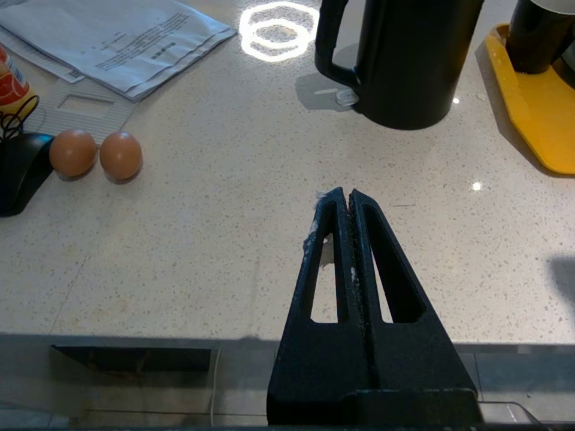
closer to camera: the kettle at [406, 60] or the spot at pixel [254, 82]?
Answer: the kettle at [406, 60]
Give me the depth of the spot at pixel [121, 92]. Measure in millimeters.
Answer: about 544 mm
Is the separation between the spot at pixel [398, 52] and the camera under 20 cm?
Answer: no
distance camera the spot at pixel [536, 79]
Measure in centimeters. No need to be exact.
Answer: about 54 cm
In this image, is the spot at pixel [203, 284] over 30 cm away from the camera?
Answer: yes
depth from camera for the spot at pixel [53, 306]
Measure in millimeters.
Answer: about 392 mm
